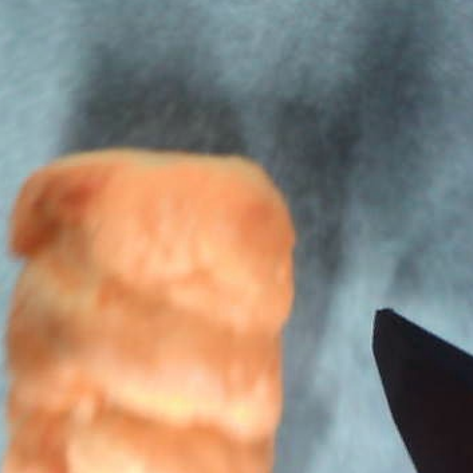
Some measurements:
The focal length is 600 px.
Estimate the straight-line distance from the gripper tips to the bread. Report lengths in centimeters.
2.4
